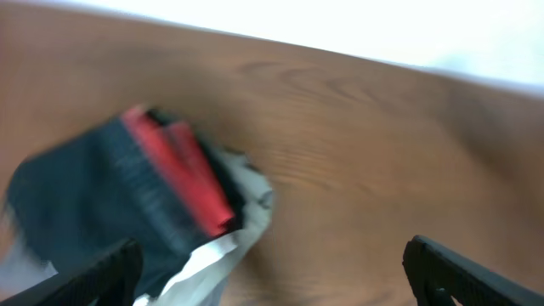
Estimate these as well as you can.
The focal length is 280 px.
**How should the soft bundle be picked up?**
Pinch a raised fold gently.

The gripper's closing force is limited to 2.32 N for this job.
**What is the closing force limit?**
The closing force limit is 2.32 N.

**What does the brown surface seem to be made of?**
It seems to be made of wood, with visible grain and a knot.

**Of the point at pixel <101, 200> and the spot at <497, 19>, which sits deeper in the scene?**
the spot at <497, 19>

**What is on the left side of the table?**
It looks like a bundle of dark fabric with a red band and some pale grey material, though it's blurry.

